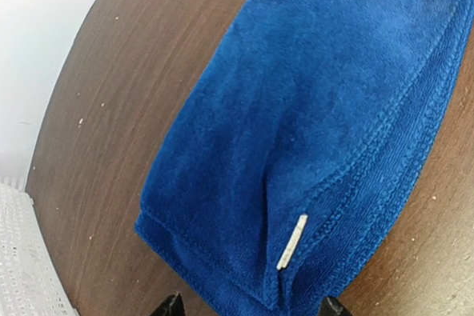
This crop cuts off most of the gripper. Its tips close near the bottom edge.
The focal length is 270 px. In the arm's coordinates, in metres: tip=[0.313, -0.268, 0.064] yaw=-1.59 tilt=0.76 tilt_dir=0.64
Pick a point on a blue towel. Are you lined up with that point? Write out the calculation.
Blue towel: pixel (311, 115)
Where the gripper would land if it went straight down: (294, 283)
Offset right in the picture: about 0.012 m
Offset up in the picture: about 0.087 m
Picture right, in the arm's axes = (cos(yaw), sin(yaw)) = (cos(-1.59), sin(-1.59)) = (-0.019, -1.000)
Picture up, in the arm's axes = (-sin(yaw), cos(yaw)) = (1.000, -0.019)
Move = offset right * picture right + offset up * picture up = 0.012 * (-0.019, -1.000) + 0.087 * (1.000, -0.019) = (0.087, -0.014) m
New position = tip + move = (0.313, -0.268) + (0.087, -0.014) = (0.400, -0.282) m
Distance to move = sqrt(0.087^2 + (-0.014)^2) = 0.088 m
Lined up (within 0.02 m)? 0.088 >= 0.02, so no
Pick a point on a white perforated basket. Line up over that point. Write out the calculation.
White perforated basket: pixel (28, 286)
Where the gripper would land if it went straight down: (294, 283)
Offset right in the picture: about -0.303 m
Offset up in the picture: about -0.064 m
Picture right, in the arm's axes = (cos(yaw), sin(yaw)) = (cos(-1.59), sin(-1.59)) = (-0.019, -1.000)
Picture up, in the arm's axes = (-sin(yaw), cos(yaw)) = (1.000, -0.019)
Move = offset right * picture right + offset up * picture up = -0.303 * (-0.019, -1.000) + (-0.064) * (1.000, -0.019) = (-0.058, 0.304) m
New position = tip + move = (0.313, -0.268) + (-0.058, 0.304) = (0.255, 0.036) m
Distance to move = sqrt((-0.058)^2 + 0.304^2) = 0.309 m
Lined up to begin with (within 0.02 m)? 0.309 >= 0.02, so no
